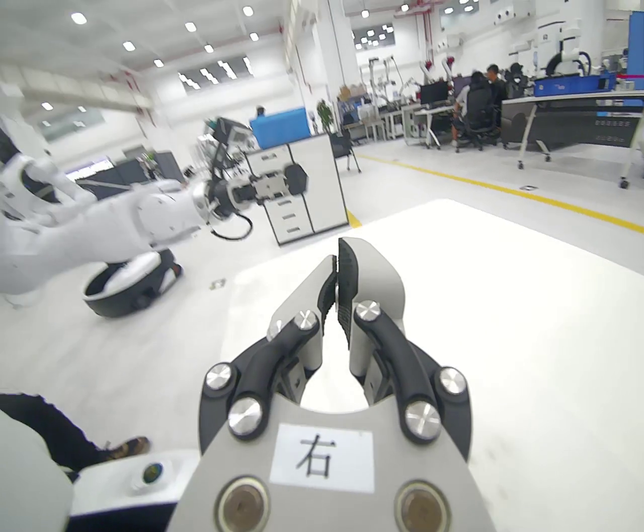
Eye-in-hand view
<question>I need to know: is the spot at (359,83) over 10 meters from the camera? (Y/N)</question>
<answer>N</answer>
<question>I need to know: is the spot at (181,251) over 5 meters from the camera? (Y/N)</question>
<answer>N</answer>
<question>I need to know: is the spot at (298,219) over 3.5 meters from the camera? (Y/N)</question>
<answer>N</answer>
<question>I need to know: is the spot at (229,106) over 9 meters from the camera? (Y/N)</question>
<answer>N</answer>
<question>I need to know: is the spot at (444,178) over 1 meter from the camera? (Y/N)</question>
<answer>Y</answer>
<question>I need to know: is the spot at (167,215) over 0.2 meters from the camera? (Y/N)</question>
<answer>Y</answer>
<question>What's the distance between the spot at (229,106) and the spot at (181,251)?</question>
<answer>approx. 5.08 meters</answer>
